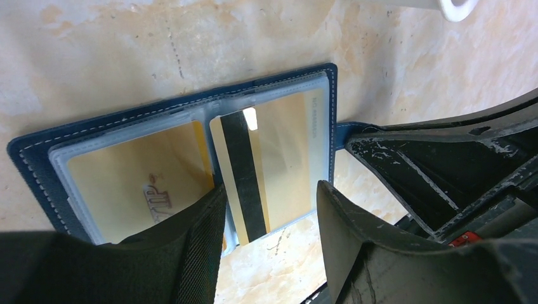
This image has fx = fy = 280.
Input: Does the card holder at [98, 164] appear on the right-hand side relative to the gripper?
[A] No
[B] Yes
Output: A
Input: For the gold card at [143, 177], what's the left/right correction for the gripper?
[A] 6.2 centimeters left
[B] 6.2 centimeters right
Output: A
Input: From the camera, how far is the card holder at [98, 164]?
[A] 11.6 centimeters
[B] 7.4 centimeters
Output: A
